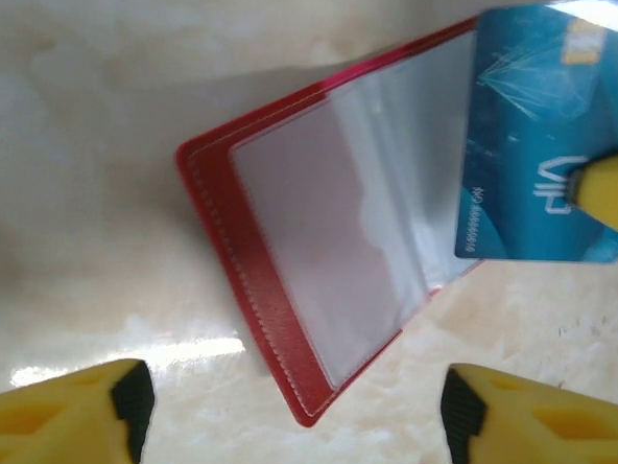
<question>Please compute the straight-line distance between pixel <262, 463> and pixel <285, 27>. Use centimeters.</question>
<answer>About 16.2 centimeters</answer>
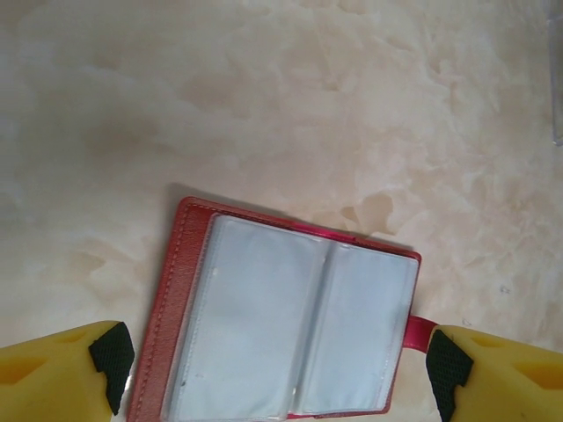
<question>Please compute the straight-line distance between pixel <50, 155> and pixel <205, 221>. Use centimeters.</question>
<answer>About 6.4 centimeters</answer>
